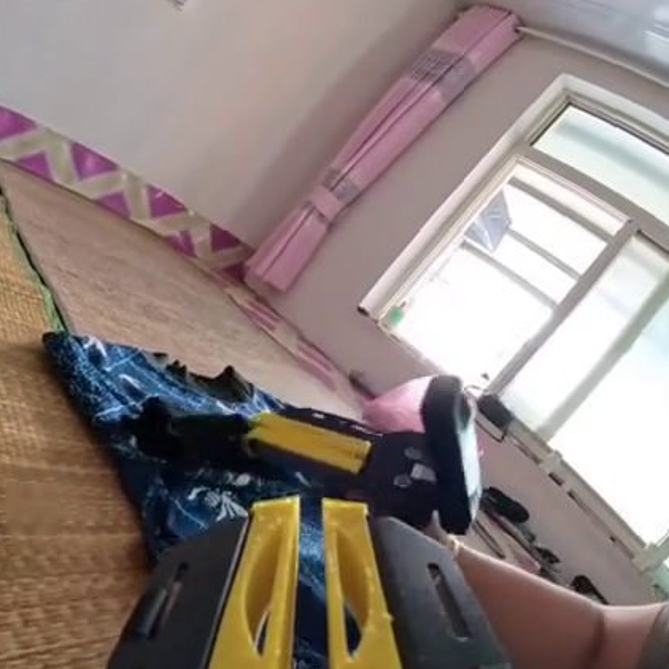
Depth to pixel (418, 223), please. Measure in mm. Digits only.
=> 3077
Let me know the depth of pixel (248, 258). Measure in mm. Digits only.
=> 3550
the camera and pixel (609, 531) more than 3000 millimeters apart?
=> nope
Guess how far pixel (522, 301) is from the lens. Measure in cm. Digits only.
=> 280.8
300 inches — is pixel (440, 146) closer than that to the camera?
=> yep
